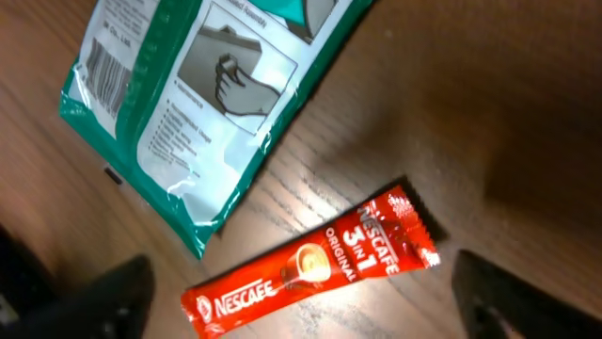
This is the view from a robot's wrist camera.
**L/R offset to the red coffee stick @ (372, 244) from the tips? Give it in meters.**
Right: 0.031 metres

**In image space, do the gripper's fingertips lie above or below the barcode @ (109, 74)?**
Below

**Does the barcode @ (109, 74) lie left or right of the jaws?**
Left

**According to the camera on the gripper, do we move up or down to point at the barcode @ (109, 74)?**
Up

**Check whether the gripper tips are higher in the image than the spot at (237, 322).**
Yes

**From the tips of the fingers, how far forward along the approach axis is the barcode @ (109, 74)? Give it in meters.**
Around 0.100 metres

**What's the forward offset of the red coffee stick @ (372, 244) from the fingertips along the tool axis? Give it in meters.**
Around 0.031 metres

